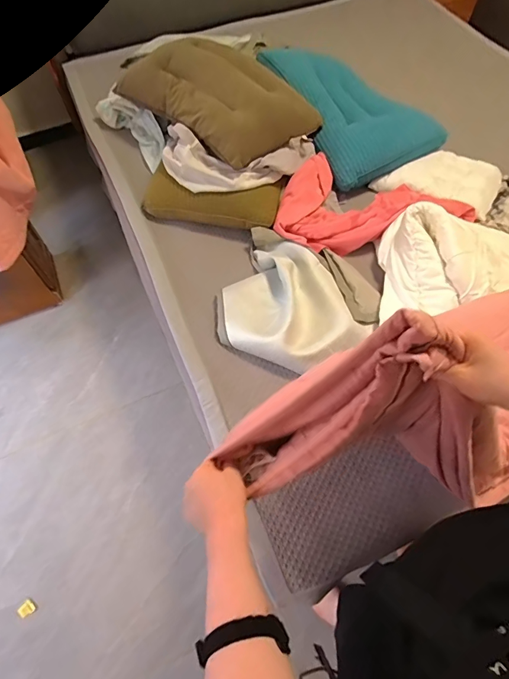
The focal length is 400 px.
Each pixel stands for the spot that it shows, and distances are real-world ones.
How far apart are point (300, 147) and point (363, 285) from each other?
0.489 metres

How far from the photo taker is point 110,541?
1.289m

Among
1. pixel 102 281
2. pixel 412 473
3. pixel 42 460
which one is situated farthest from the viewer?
pixel 102 281

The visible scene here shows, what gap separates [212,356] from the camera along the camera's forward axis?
41.13 inches

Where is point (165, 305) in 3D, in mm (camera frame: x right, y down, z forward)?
(-252, -96, 1130)

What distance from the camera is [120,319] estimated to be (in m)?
1.660

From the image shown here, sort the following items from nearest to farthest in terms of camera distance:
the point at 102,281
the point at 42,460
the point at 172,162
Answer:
the point at 172,162 → the point at 42,460 → the point at 102,281

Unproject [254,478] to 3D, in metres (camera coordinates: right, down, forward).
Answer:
(0.000, 0.202, 0.583)

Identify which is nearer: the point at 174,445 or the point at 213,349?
the point at 213,349

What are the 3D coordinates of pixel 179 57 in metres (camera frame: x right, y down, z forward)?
(-0.250, -0.940, 1.336)

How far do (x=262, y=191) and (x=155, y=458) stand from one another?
97.0cm

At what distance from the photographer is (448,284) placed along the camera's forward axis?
104.6 centimetres

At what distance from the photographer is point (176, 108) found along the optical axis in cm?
123.3

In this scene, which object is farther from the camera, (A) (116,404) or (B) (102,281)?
(B) (102,281)

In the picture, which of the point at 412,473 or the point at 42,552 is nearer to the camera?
the point at 412,473

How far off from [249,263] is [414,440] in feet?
2.382

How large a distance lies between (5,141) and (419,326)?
165.2 cm

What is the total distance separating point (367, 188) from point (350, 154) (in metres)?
0.129

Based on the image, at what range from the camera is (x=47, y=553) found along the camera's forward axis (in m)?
1.298

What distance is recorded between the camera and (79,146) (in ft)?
6.774

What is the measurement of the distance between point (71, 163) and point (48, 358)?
3.711 feet

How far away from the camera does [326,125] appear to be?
1.306 meters

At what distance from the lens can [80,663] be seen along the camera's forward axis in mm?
1155
